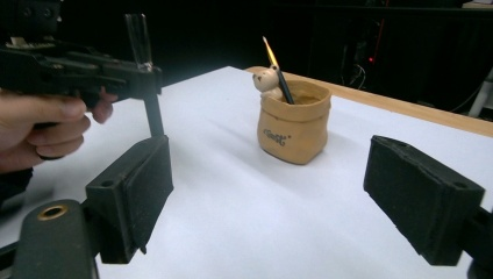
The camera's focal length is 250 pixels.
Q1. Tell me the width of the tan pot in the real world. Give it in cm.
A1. approx. 7.4 centimeters

